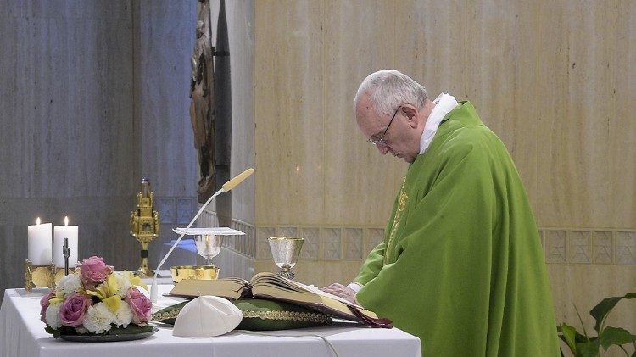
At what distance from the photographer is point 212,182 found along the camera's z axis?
1533cm

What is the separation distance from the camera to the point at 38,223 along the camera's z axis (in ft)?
28.6

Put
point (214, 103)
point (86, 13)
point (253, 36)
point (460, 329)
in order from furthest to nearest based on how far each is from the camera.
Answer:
point (86, 13) > point (214, 103) > point (253, 36) > point (460, 329)

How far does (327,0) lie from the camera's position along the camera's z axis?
42.4ft

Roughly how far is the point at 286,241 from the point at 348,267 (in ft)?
16.2

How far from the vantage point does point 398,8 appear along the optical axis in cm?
1301

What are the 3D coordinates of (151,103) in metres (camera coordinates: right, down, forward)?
(-1.59, -0.71, 20.25)

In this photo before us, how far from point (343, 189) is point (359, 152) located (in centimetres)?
26

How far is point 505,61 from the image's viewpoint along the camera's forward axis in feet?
43.1

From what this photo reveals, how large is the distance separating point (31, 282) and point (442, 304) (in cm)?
170

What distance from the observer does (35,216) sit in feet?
65.2

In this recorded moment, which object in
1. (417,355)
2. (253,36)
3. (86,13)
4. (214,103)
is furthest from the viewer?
(86,13)

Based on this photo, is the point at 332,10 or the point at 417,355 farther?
the point at 332,10

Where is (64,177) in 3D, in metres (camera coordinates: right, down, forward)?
(-2.41, -0.01, 20.17)

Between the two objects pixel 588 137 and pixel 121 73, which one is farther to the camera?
pixel 121 73

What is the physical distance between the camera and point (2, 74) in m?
19.6

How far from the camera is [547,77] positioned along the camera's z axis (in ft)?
43.4

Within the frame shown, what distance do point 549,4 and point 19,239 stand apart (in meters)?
8.16

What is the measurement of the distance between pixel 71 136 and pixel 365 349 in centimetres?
1458

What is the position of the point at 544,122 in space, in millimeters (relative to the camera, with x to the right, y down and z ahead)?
(1417, -350, 13234)

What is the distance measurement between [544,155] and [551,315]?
4.69 m

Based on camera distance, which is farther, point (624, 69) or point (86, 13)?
point (86, 13)

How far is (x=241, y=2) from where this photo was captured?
44.8 ft
